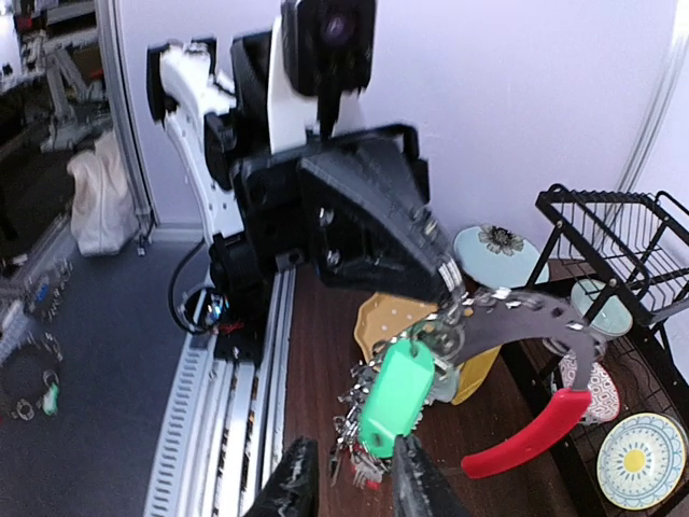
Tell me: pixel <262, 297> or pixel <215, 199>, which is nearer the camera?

Pixel <215, 199>.

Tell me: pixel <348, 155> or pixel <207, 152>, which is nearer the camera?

Pixel <348, 155>.

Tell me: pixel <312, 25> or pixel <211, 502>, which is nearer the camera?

Pixel <312, 25>.

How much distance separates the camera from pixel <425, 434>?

41.4cm.

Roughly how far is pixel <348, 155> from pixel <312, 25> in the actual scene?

5.7cm.

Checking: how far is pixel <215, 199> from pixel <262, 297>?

16.2cm.

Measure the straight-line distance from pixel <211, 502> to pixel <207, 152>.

37.1cm.

